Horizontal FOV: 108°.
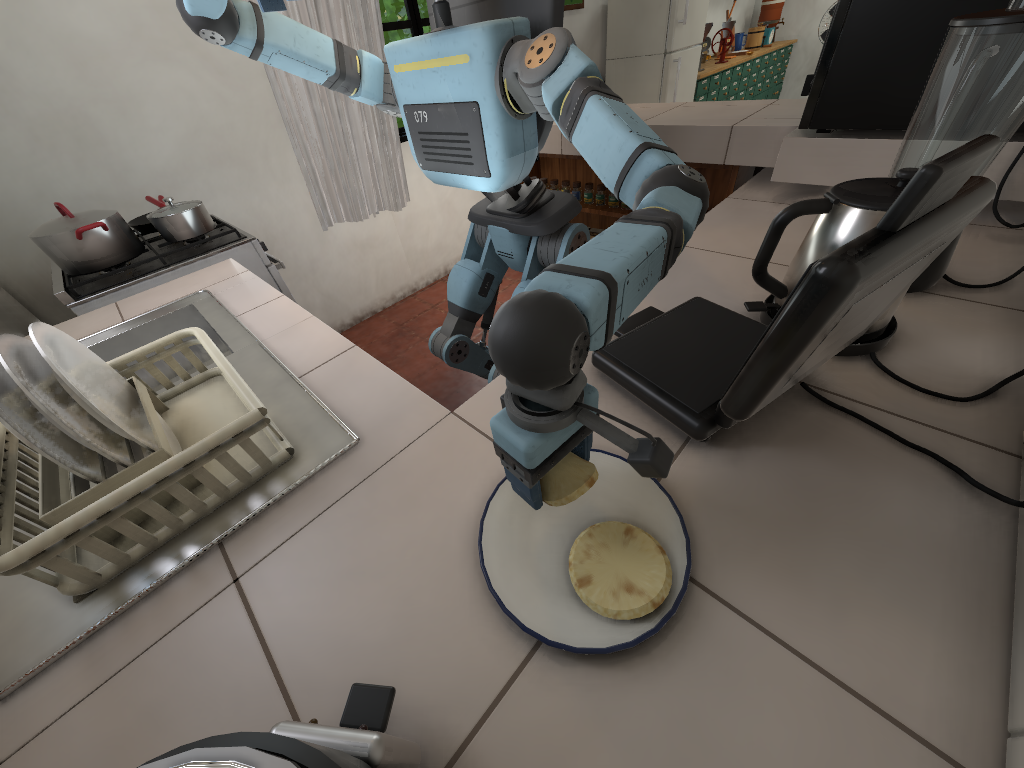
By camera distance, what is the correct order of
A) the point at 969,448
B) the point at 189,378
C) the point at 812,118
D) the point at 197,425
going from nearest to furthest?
1. the point at 969,448
2. the point at 197,425
3. the point at 189,378
4. the point at 812,118

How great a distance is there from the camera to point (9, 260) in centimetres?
146.1

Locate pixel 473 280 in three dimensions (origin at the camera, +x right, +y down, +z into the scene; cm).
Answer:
(-13.4, -36.0, 130.1)

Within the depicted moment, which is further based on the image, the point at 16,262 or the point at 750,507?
the point at 16,262

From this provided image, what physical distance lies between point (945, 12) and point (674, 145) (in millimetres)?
588

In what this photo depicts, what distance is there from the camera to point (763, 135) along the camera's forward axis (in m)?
1.039

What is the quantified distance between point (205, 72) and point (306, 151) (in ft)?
1.448

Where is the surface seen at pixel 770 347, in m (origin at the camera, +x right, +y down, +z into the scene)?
(0.229, -0.032, 0.332)

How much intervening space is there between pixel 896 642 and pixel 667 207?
1.520 feet

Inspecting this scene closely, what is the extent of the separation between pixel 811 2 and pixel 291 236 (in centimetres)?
657.5

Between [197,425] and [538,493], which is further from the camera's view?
[197,425]

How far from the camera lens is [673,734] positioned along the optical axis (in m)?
0.294

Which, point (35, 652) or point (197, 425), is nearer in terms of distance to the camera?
point (35, 652)

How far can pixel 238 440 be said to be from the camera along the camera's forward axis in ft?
1.571

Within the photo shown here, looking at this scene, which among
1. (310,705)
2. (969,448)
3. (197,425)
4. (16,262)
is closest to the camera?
(310,705)

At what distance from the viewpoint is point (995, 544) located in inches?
14.18

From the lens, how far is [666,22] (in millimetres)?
2850

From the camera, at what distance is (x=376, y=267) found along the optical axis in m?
2.555

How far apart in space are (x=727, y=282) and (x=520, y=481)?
655mm

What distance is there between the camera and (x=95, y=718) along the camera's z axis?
0.350 m

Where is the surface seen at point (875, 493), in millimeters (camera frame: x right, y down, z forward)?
(398, 120, 410)

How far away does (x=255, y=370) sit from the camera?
736 millimetres

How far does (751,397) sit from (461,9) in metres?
1.107
